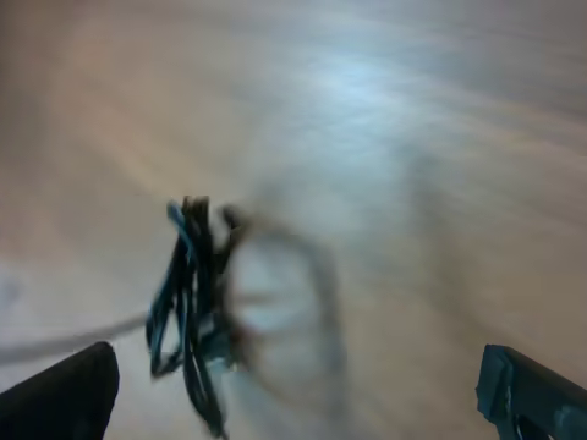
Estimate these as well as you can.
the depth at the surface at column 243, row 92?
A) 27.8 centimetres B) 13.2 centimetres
A) 27.8 centimetres
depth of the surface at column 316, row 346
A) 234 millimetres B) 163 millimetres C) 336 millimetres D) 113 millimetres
A) 234 millimetres
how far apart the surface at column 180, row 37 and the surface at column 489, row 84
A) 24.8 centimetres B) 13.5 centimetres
A) 24.8 centimetres
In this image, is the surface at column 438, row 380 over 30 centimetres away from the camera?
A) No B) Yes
A) No
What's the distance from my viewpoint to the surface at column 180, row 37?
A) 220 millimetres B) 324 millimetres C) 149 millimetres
B) 324 millimetres
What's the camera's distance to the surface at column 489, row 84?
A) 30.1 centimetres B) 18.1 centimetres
B) 18.1 centimetres
